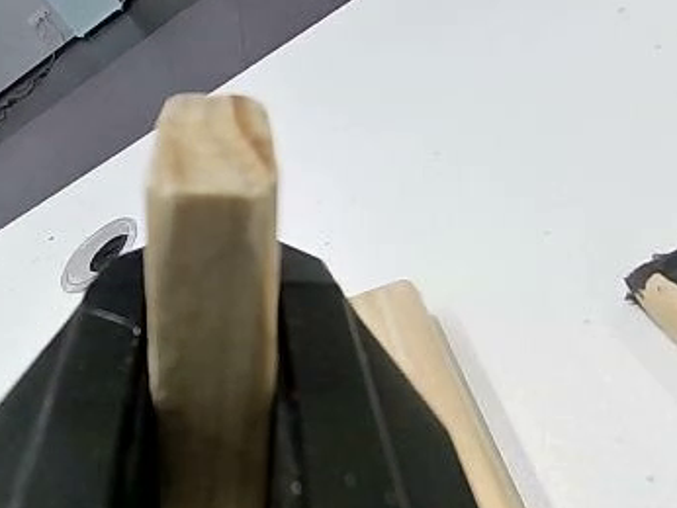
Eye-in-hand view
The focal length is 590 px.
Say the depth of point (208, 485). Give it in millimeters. 65 mm.
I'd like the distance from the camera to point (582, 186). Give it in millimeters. 200 mm.
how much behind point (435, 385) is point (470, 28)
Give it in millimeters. 141 mm.
